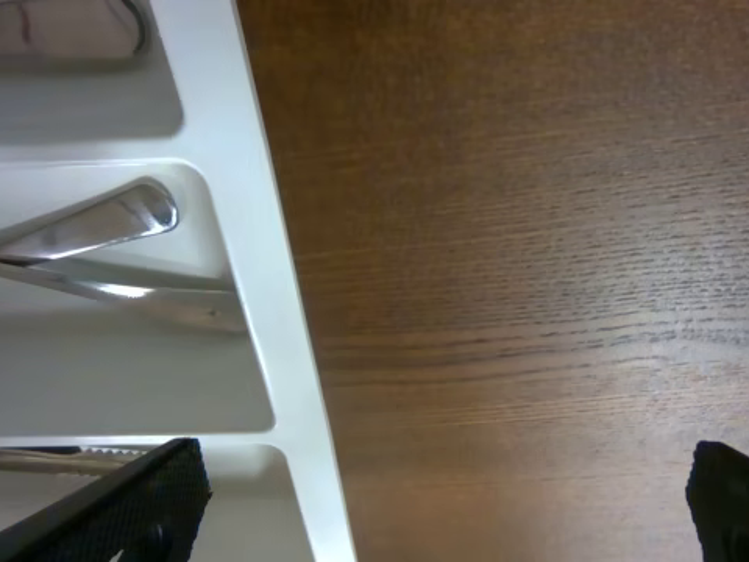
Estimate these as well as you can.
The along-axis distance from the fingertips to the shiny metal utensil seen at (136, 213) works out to 0.104 m.
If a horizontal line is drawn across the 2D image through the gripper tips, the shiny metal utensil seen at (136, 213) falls above it.
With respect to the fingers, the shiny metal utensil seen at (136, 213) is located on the left.
